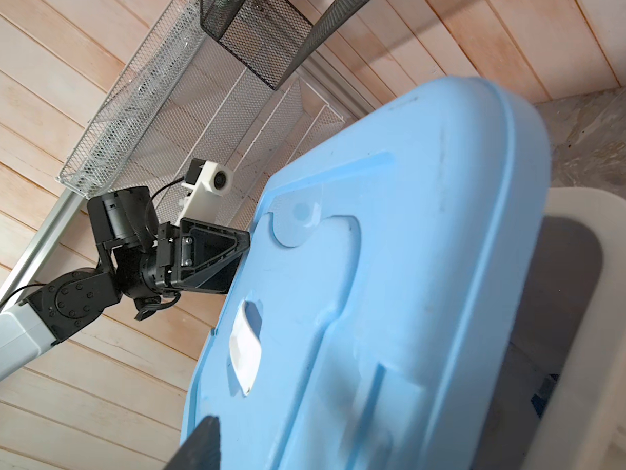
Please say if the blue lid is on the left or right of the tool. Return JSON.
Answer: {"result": "right"}
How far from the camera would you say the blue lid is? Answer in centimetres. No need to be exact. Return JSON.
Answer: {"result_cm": 11}
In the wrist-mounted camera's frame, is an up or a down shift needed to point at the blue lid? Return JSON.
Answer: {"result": "up"}
